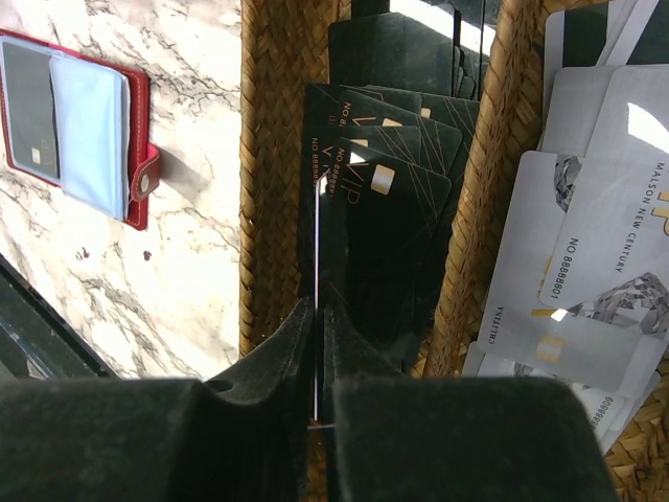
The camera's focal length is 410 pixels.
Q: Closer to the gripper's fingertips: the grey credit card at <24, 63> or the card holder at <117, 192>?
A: the card holder
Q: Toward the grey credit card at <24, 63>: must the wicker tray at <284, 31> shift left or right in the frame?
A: left
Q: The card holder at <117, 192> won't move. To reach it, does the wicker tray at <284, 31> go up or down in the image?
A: down
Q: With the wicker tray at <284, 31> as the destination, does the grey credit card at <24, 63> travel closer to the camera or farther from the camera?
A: closer
